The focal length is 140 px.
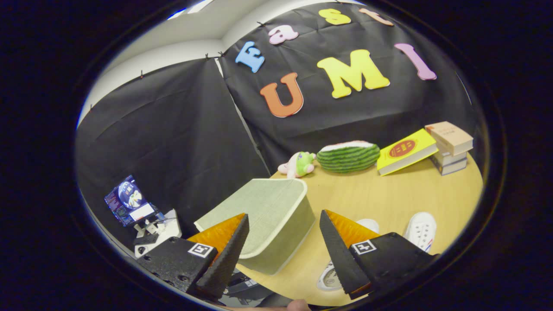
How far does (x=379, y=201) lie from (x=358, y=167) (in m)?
0.213

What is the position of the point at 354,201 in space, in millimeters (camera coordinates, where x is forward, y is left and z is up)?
(399, -247, -171)

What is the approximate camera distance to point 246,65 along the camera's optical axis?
0.809 metres

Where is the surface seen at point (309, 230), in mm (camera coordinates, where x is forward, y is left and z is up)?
(363, -88, -260)

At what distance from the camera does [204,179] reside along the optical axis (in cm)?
89.8

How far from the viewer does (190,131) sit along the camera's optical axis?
2.724 feet

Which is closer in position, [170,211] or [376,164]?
[376,164]

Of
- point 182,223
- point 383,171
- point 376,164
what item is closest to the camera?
point 383,171

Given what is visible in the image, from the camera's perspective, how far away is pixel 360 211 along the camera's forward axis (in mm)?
338

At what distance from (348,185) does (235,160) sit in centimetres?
82.7

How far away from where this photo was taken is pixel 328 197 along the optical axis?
49.0cm

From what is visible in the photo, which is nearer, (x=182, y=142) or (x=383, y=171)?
(x=383, y=171)

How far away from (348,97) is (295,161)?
48.2 centimetres

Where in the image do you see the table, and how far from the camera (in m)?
(389,194), 0.325 m

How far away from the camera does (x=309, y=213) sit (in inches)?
14.05

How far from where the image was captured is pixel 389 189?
0.341 m

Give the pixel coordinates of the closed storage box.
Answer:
[267, 216]

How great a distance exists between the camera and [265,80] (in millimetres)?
803

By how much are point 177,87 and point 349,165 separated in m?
1.271
